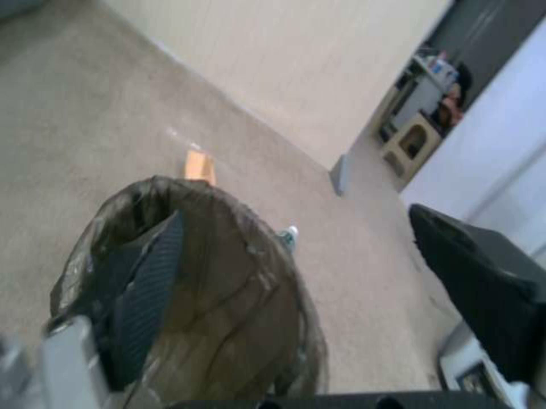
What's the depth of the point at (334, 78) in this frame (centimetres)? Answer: 132.9
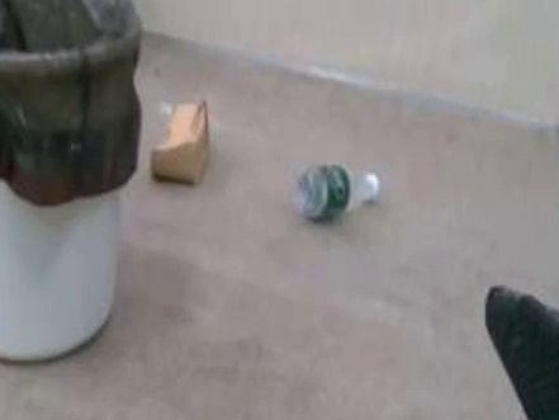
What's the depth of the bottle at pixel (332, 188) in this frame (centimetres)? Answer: 100.8
